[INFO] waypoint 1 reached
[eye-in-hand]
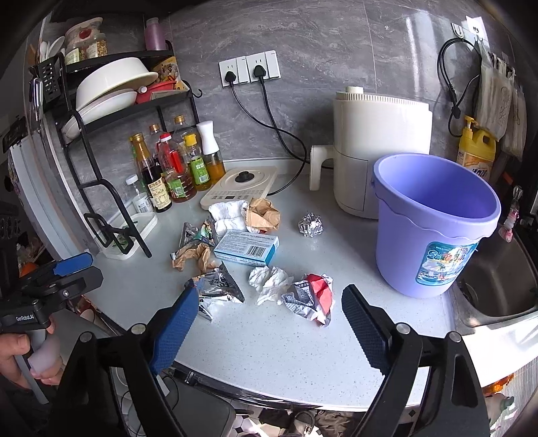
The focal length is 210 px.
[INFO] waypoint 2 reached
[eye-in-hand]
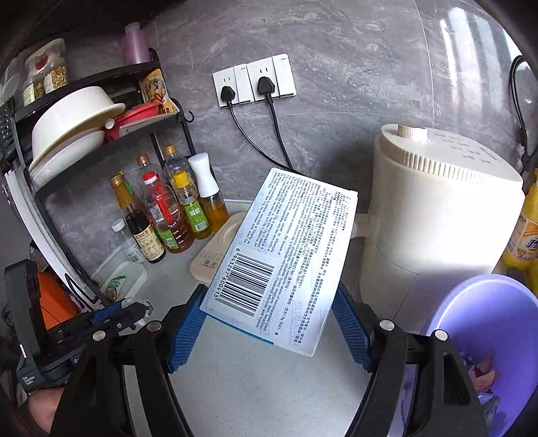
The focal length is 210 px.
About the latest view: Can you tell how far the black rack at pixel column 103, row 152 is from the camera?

0.272 meters.

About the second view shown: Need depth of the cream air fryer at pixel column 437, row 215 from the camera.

0.138 meters.

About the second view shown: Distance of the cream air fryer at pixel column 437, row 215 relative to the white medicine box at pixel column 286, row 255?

0.144 meters.

